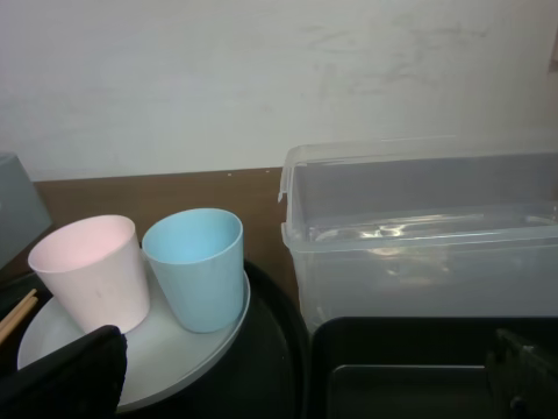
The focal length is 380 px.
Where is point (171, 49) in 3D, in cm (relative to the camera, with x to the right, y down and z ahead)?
(-15.6, -23.3, 55.8)

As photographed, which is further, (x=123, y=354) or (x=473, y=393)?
(x=473, y=393)

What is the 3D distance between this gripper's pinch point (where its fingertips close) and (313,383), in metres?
0.18

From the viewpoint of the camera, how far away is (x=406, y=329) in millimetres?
262

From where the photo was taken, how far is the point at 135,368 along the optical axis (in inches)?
11.78

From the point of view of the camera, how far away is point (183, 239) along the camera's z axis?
12.52 inches

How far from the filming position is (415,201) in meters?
0.43

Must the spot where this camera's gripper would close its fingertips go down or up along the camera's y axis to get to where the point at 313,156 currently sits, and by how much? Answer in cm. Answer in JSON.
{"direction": "up", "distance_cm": 9.0}

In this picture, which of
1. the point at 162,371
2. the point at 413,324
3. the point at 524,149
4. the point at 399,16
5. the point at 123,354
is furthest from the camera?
the point at 399,16

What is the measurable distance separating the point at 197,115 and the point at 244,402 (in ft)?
1.49

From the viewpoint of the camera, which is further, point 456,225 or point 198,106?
point 198,106

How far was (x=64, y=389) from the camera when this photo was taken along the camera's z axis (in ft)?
0.25

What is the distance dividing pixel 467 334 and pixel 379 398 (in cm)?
7.7

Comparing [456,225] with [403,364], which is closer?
[403,364]

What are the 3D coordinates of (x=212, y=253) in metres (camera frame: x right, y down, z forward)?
(-0.057, 0.037, 0.329)

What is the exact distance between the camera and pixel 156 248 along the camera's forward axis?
0.29 meters

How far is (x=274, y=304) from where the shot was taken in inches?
13.21

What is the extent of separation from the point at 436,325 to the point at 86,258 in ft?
0.94

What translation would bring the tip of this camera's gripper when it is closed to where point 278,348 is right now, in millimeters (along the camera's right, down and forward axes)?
(-6, 76, 207)

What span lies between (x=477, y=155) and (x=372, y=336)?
24.2cm

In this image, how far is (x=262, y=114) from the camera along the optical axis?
0.59 meters

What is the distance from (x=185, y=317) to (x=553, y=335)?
27.2 centimetres

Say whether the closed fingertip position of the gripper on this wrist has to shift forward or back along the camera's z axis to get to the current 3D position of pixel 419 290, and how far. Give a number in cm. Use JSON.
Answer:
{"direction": "forward", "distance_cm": 17.6}

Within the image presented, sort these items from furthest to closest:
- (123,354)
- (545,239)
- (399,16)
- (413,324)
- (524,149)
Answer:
1. (399,16)
2. (524,149)
3. (413,324)
4. (545,239)
5. (123,354)

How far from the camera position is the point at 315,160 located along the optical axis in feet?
1.29

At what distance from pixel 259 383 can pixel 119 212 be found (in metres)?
0.37

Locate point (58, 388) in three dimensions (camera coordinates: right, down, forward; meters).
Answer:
(-0.041, 0.034, 0.073)
